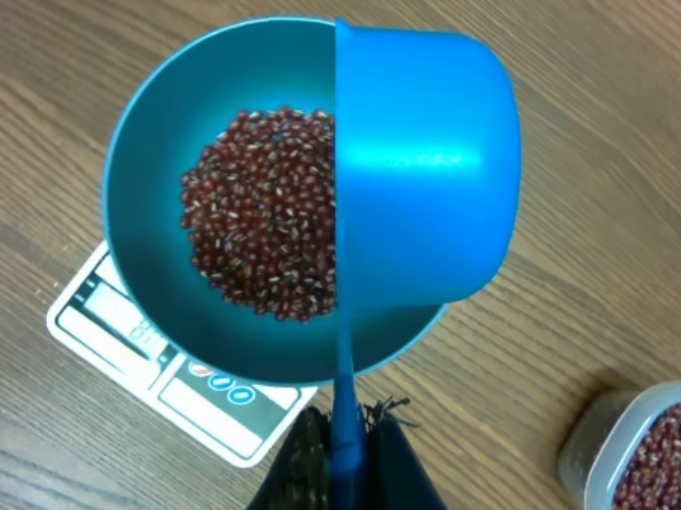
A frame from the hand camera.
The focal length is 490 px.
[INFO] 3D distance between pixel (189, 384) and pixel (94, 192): 132 mm
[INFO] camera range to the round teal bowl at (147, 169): 238 mm
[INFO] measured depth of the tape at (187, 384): Not found
